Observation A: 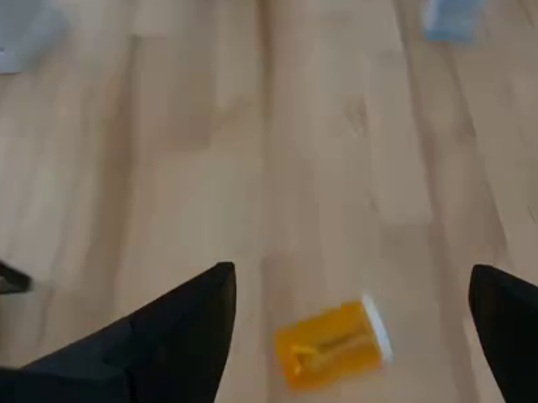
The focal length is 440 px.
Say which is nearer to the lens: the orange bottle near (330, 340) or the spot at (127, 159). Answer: the orange bottle near (330, 340)
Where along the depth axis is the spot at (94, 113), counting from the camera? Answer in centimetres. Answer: about 43 centimetres
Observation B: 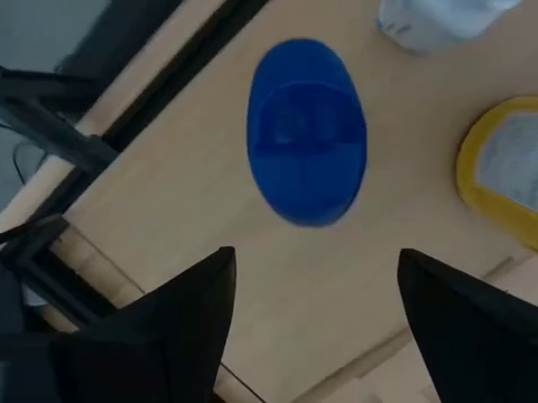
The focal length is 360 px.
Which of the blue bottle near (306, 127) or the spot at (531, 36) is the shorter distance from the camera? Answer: the blue bottle near (306, 127)
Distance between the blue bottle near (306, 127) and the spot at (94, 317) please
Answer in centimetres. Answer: about 25 centimetres
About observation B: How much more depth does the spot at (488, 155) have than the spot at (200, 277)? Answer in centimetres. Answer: about 8 centimetres
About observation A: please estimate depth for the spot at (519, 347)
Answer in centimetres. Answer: about 8 centimetres
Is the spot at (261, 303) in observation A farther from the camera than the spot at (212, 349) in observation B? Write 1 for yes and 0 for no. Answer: 1
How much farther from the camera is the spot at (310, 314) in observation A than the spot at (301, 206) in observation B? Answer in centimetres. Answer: 19 centimetres
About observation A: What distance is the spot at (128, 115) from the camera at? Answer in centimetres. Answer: about 43 centimetres
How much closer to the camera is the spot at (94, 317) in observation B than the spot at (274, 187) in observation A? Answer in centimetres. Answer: 9 centimetres
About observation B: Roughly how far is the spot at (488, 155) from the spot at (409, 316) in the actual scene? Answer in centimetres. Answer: about 10 centimetres
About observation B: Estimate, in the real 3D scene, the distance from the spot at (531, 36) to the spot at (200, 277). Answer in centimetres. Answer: about 20 centimetres
